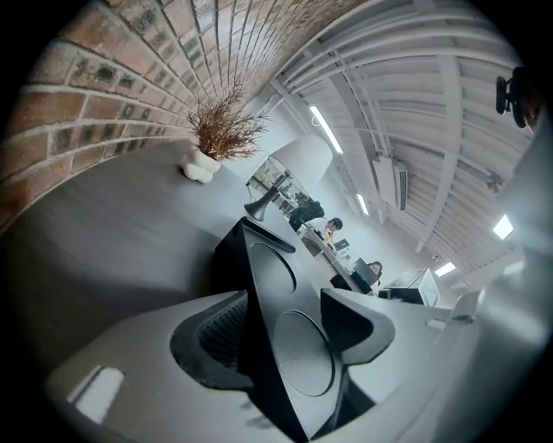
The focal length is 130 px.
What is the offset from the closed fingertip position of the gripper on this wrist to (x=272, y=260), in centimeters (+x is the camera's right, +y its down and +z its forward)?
(-1.8, -0.1, 6.5)

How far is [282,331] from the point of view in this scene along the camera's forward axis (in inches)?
3.56

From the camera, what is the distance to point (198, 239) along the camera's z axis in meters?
0.200

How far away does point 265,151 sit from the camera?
323.6cm

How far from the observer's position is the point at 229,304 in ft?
0.268

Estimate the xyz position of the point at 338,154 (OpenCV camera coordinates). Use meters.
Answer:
(1.675, -1.950, 3.297)

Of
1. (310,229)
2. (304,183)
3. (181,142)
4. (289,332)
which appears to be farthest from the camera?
(310,229)

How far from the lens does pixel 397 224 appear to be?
11.417 feet

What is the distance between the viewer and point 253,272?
0.415ft

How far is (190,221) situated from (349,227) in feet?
16.012

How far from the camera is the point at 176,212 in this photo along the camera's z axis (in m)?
0.199

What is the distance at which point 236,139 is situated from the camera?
30.1 cm

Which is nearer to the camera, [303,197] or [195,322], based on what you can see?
[195,322]

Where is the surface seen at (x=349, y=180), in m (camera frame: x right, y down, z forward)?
(2.287, -1.385, 3.867)

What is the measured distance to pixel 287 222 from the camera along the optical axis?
2.886 ft

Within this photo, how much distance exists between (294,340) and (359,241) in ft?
15.603

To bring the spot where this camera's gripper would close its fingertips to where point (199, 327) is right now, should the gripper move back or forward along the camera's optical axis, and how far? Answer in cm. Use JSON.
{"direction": "back", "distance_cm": 5.8}

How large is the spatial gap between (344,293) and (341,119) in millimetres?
3177

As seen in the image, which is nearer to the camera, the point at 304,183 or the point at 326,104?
the point at 304,183

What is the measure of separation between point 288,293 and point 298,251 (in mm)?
444

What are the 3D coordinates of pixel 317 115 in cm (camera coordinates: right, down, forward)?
(72.0, -203.5, 201.5)

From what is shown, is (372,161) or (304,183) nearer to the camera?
(304,183)

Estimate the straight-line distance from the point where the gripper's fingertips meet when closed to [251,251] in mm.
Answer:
62

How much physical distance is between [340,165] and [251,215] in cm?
398.1

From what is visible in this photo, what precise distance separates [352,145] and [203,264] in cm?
345.0

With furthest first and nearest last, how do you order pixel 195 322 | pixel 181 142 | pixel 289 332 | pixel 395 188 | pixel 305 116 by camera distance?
pixel 305 116 → pixel 395 188 → pixel 181 142 → pixel 289 332 → pixel 195 322

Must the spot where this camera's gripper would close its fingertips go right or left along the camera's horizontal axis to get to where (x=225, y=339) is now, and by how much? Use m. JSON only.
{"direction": "left", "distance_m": 0.047}
